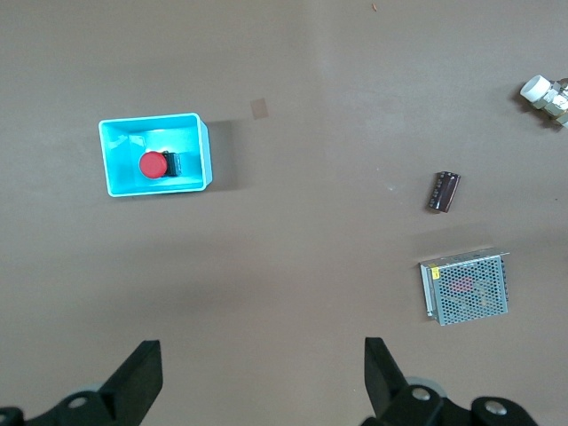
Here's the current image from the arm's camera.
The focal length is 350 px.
Query: What left-right shift would put the TCP in line with the red button?
Result: Best guess: 0.177 metres left.
Query: If we only count the gripper's forward direction, how far is the red button from the fingertips?
Result: Roughly 0.326 metres.
Query: Homework: given the wrist camera view, must the robot's hand move up or down to point directly at the red button?
Result: Up in the wrist-cam view.
